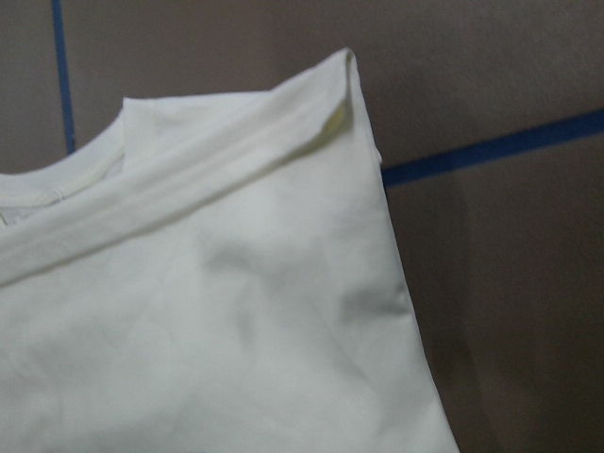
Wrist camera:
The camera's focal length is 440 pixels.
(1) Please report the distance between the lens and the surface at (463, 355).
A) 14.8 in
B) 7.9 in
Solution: B
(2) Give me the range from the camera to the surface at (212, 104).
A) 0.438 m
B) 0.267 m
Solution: B
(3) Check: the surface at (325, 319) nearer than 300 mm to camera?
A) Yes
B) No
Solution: A
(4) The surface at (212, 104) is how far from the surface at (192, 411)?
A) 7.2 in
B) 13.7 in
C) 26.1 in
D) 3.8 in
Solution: A
